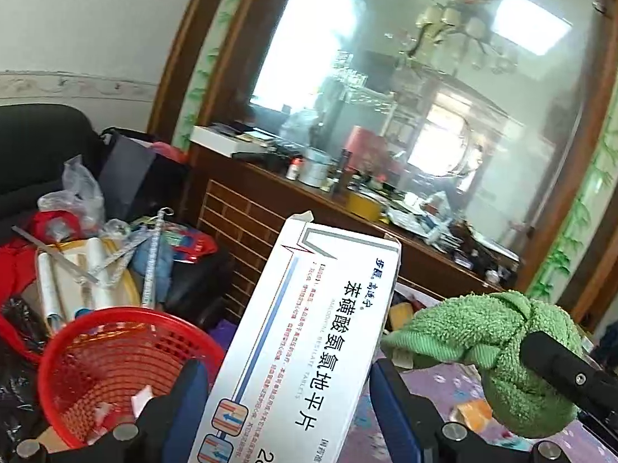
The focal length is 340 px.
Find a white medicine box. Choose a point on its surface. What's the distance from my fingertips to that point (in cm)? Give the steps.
Where the fingertips would meet: pixel (283, 368), depth ~ 13.1 cm
White medicine box: pixel (298, 370), depth ~ 11.6 cm
Ahead = object depth - fingertip depth = 11.6 - 13.1 = -1.5 cm
Right of the fingertips ~ 0.5 cm
Down from the fingertips ~ -0.3 cm
Straight-line distance = sqrt(ahead**2 + right**2 + down**2) = sqrt((-1.5)**2 + 0.5**2 + (-0.3)**2) = 1.6 cm
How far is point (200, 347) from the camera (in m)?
0.38
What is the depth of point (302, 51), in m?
1.08
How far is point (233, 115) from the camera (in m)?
1.22
